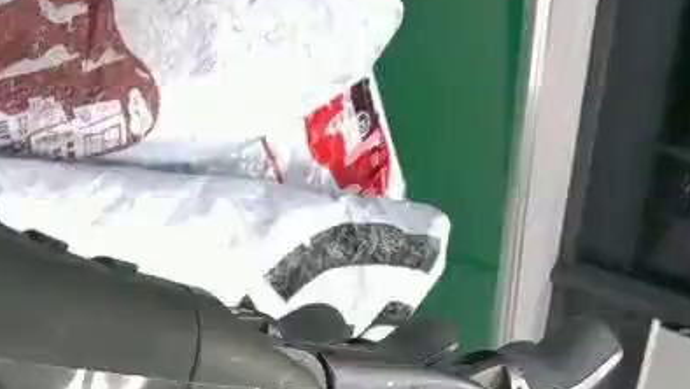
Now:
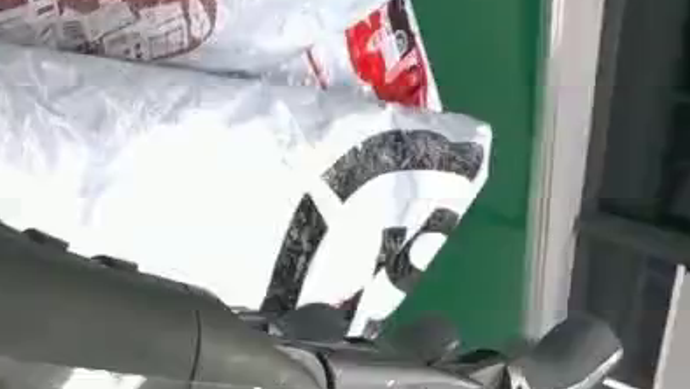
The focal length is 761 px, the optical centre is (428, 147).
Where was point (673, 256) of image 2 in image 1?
[649, 309]
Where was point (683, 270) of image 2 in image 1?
[658, 325]
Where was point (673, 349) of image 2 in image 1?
out of view
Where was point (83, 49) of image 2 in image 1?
[8, 150]
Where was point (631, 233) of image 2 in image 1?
[608, 284]
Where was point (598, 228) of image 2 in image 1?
[574, 278]
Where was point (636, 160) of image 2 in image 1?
[615, 212]
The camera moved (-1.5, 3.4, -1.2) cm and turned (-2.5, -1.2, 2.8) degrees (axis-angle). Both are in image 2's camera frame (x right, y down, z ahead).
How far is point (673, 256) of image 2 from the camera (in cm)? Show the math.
In image 1: (649, 309)
Lens distortion: small
With the camera's turn undone = (649, 309) rotated by (2.5, 1.2, -2.8) degrees = (671, 264)
Disparity in y = 264 - 256 = 8 px, too small to triangulate
Depth by eye ≈ 286.4 cm
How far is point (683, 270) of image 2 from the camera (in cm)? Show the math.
In image 1: (658, 325)
Lens distortion: small
With the camera's turn undone = (658, 325) rotated by (2.5, 1.2, -2.8) degrees = (681, 280)
Disparity in y = 280 - 270 = 10 px
Pixels from centre = 280 - 147 = 133 px
Depth = (focal length · move down - pixels from centre · move ahead) / disparity = (761 · 3.4 - 133 · (-1.2)) / 10 = (2587.4 - (-159.6)) / 10 = 2747 / 10 = 274.7 cm
